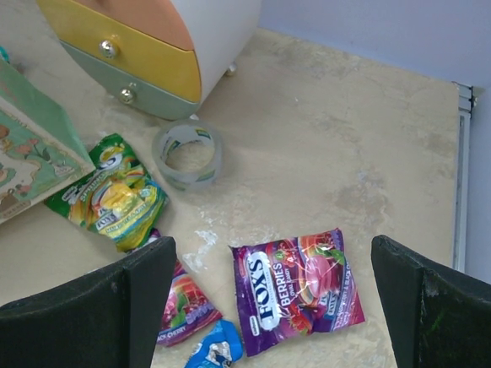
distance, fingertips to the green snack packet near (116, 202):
32.5 centimeters.
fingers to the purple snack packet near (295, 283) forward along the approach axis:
9.9 centimeters.
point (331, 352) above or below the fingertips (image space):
Below.
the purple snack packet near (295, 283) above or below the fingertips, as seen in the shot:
Below.
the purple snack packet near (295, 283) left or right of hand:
Right.
